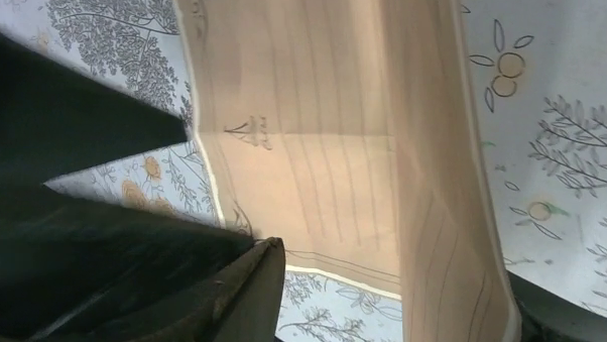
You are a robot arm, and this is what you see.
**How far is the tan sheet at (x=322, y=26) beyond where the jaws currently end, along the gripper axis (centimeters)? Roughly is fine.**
10 centimeters

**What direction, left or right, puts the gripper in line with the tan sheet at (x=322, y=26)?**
Left

